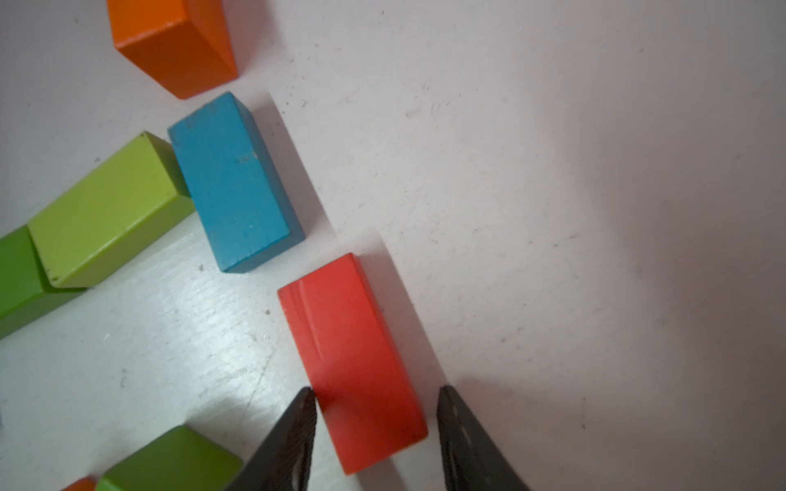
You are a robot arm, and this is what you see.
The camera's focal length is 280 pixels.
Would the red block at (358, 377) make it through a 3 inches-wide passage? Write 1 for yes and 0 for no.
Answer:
1
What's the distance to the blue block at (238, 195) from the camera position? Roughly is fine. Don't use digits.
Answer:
Four inches.
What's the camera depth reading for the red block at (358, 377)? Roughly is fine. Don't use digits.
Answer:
Four inches.
